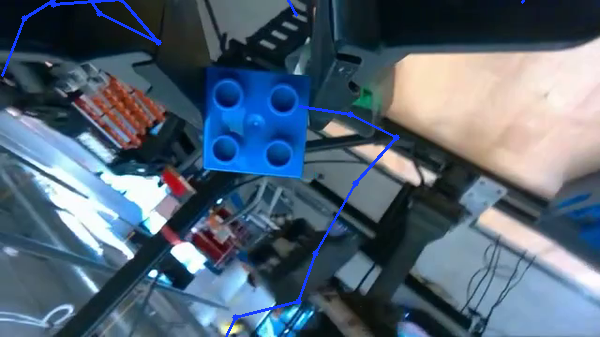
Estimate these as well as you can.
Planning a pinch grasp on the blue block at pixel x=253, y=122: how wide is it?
About 0.031m across.
